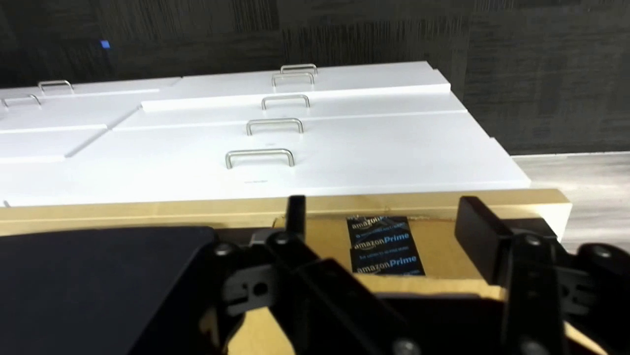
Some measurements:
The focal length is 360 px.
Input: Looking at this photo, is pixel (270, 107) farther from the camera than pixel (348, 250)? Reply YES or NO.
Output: YES
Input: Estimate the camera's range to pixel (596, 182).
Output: The distance from the camera to pixel (596, 182) comes out to 139.5 centimeters.
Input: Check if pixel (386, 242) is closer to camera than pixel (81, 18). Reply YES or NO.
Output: YES
